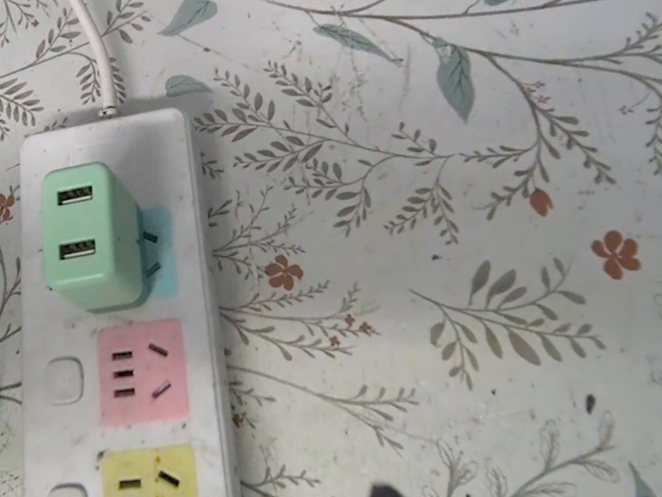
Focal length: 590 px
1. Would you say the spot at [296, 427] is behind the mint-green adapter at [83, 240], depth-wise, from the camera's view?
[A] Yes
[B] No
A
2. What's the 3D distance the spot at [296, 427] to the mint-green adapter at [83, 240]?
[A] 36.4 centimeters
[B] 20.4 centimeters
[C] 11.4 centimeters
C
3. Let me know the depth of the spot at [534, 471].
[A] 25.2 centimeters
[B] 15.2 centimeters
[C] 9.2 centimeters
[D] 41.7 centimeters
A
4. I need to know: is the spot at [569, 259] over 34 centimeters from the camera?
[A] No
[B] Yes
A
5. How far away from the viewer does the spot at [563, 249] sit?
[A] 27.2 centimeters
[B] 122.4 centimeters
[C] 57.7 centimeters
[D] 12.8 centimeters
A
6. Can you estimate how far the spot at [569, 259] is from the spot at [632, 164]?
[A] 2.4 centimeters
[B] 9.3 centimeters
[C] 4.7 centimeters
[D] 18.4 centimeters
C
